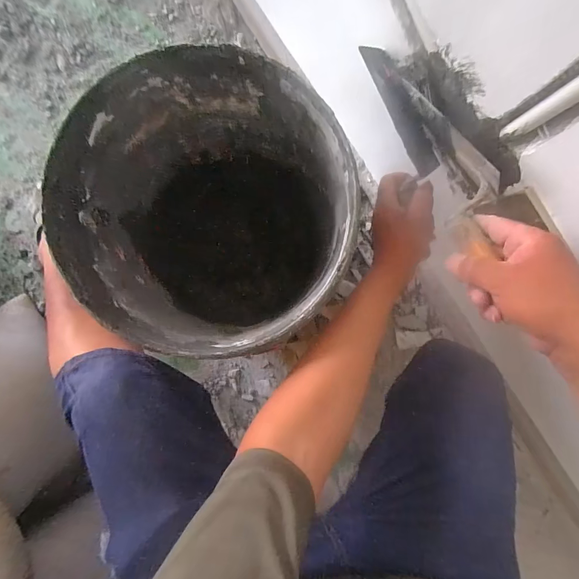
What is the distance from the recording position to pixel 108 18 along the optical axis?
0.674 meters

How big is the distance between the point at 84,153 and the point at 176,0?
1.770 feet

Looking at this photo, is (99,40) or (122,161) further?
(99,40)

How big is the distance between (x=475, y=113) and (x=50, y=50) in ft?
2.620

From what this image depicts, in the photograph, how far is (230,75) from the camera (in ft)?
1.195

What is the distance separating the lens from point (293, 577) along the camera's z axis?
21.5 cm

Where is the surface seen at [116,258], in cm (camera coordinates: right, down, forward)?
(-22.3, -4.0, 43.4)

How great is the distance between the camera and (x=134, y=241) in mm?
483

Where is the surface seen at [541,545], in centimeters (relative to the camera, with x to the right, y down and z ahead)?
(52.3, 53.1, 69.6)

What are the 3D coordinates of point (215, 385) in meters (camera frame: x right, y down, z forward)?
(-0.155, 0.203, 0.705)

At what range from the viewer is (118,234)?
17.64 inches

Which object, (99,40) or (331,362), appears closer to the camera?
(331,362)

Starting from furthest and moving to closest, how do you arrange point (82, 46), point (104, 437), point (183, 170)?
1. point (82, 46)
2. point (183, 170)
3. point (104, 437)

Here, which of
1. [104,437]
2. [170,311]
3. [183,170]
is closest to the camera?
[104,437]

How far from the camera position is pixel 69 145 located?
1.114ft

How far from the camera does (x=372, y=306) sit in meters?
0.368

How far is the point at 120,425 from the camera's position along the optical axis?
0.367 metres

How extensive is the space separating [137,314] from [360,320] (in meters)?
0.255

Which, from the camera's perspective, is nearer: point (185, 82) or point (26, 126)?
point (185, 82)

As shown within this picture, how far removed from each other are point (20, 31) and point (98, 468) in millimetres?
832

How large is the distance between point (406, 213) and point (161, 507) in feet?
1.422

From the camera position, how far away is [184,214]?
1.815ft

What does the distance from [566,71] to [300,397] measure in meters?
0.328
